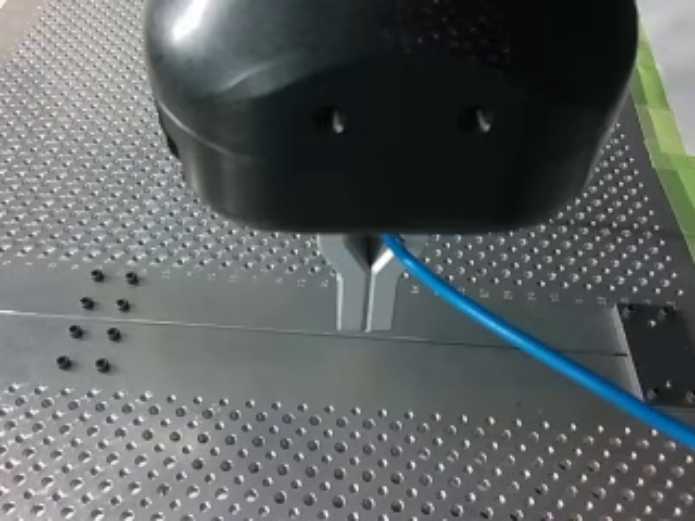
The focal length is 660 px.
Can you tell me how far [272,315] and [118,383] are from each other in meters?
0.13

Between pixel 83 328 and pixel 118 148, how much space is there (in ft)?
0.77

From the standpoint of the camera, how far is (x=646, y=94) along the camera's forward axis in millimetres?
800

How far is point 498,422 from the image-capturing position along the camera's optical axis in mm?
495

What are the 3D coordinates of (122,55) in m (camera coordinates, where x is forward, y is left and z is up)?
(0.803, 0.274, 0.250)

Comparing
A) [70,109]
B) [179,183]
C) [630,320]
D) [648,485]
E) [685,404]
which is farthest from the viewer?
[70,109]

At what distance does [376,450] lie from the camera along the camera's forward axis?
0.47m

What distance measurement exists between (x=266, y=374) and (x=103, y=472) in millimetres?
135

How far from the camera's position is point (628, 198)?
673 millimetres

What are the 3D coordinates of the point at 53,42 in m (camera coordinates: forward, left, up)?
(0.813, 0.364, 0.270)

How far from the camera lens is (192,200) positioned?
638mm

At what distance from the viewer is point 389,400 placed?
0.50 m

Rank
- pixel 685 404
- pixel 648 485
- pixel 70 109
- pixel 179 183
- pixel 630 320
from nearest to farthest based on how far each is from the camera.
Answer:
pixel 648 485, pixel 685 404, pixel 630 320, pixel 179 183, pixel 70 109

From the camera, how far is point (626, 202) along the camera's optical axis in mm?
668

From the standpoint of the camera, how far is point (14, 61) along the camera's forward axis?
2.563 ft

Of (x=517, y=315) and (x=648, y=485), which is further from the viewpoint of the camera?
(x=517, y=315)

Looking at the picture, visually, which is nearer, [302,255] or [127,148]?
[302,255]

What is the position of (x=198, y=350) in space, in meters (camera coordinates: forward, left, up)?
(0.521, 0.119, -0.072)

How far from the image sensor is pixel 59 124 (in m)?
0.71

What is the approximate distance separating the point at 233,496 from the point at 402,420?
135mm

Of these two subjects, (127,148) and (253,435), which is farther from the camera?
(127,148)

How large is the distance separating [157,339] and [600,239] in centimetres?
41.2

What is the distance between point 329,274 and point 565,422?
0.23 m
